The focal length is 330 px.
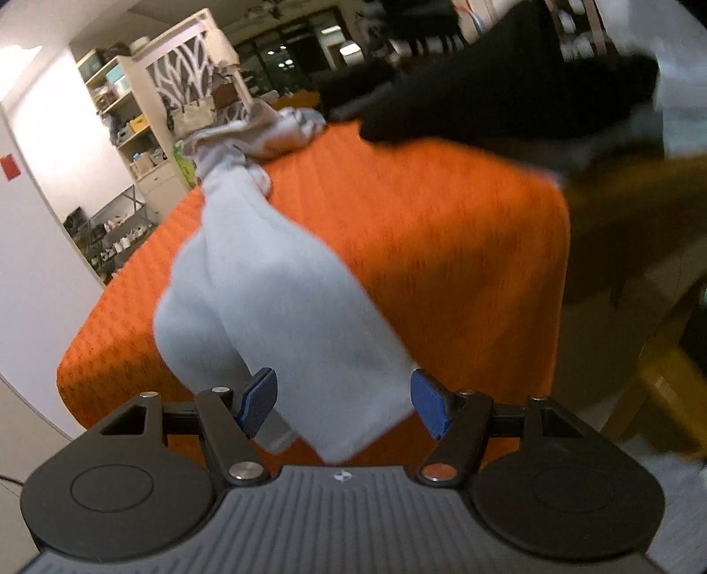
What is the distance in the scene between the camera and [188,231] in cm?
48.4

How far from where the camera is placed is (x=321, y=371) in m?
0.25

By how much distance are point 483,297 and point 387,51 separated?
719 mm

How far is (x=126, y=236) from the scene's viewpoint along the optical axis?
8.197 ft

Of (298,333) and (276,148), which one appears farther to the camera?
(276,148)

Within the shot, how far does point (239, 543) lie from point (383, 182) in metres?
0.35

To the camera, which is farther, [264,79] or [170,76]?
[264,79]

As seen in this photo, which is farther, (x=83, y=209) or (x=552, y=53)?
(x=83, y=209)

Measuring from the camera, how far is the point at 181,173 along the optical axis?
246.5cm

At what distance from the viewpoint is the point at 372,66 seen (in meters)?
0.67

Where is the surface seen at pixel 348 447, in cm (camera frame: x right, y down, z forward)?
(0.3, 12.7, 26.2)

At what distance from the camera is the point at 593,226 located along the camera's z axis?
0.24 meters

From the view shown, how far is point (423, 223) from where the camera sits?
0.26m

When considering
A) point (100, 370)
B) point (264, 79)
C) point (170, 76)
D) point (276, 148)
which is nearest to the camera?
point (100, 370)

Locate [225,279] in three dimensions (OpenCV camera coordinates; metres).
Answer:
(-0.096, -0.015, 0.257)

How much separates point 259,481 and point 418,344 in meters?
0.24

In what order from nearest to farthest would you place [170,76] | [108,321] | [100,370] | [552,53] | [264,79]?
[552,53] < [100,370] < [108,321] < [170,76] < [264,79]

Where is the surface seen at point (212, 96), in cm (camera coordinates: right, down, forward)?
(-112.8, -171.9, 228.0)

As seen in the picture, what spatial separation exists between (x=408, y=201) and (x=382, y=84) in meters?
0.59

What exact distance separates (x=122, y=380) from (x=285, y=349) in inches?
8.53

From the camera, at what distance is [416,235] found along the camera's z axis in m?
0.25

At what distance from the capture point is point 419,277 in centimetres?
25.8

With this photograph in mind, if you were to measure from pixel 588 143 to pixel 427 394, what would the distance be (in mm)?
267
